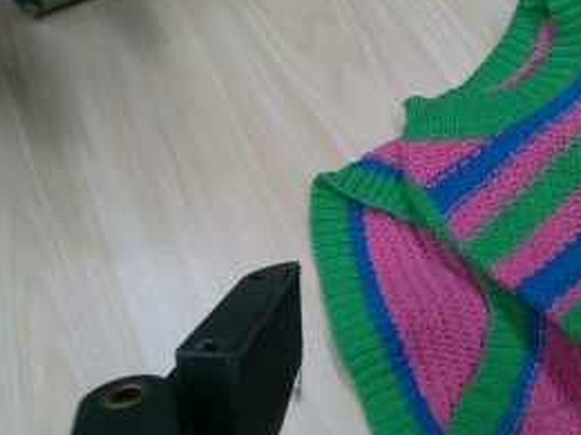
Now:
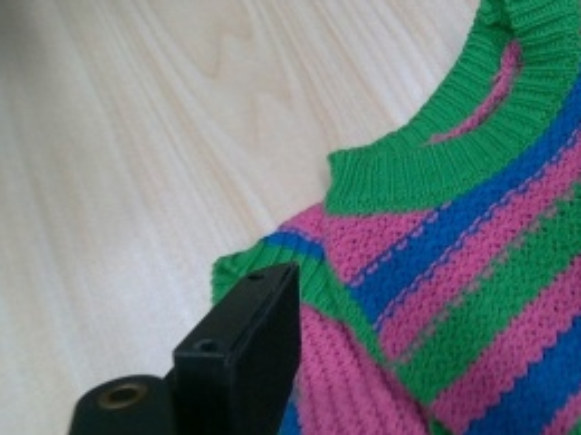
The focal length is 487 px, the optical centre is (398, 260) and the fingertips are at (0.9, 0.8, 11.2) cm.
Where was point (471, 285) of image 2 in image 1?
[518, 191]
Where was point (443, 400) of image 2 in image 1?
[500, 266]
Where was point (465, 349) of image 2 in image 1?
[516, 234]
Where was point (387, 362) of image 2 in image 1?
[455, 242]
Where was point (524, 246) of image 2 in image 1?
[559, 160]
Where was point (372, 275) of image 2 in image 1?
[442, 181]
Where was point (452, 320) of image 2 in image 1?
[505, 215]
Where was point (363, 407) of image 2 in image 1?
[433, 283]
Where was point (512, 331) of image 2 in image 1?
[552, 221]
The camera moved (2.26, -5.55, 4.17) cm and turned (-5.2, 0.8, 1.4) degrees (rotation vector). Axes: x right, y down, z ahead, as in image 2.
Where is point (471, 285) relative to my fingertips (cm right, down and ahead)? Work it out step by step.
In image 1: (518, 191)
Lens distortion: small
Corrected for the turn = (518, 191) rotated by (5.2, -0.8, -1.4) degrees = (511, 143)
Disparity in y = 143 - 285 = -142 px
Pixels from centre = 143 - 260 = -117 px
Depth = (focal length · move down - pixels from centre · move ahead) / disparity = (487 · (-5.55) - (-117) · 4.17) / (-142) = (-2702.85 - (-487.89)) / (-142) = -2214.96 / (-142) = 15.6 cm
Right of the camera = (x - centre x) · depth / focal length = (471 - 398) · 15.6 / 487 = 2.3 cm
Down from the camera = (y - centre y) · depth / focal length = (285 - 260) · 15.6 / 487 = 0.8 cm
From the fingertips = (right, down, depth) - fingertips = (2.3, 0.8, 15.6) - (0.9, 0.8, 11.2) = (1.4, 0.0, 4.4) cm
Between the fingers? no
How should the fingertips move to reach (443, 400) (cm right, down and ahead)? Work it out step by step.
In image 1: (500, 266)
Lens distortion: small
Corrected for the turn = (500, 266) rotated by (5.2, -0.8, -1.4) degrees = (493, 219)
Disparity in y = 219 - 400 = -181 px
Pixels from centre = 219 - 260 = -41 px
Depth = (focal length · move down - pixels from centre · move ahead) / disparity = (487 · (-5.55) - (-41) · 4.17) / (-181) = (-2702.85 - (-170.97)) / (-181) = -2531.88 / (-181) = 14.0 cm
Right of the camera = (x - centre x) · depth / focal length = (443 - 398) · 14.0 / 487 = 1.3 cm
Down from the camera = (y - centre y) · depth / focal length = (400 - 260) · 14.0 / 487 = 4.0 cm
From the fingertips = (right, down, depth) - fingertips = (1.3, 4.0, 14.0) - (0.9, 0.8, 11.2) = (0.4, 3.2, 2.8) cm
Between the fingers? no
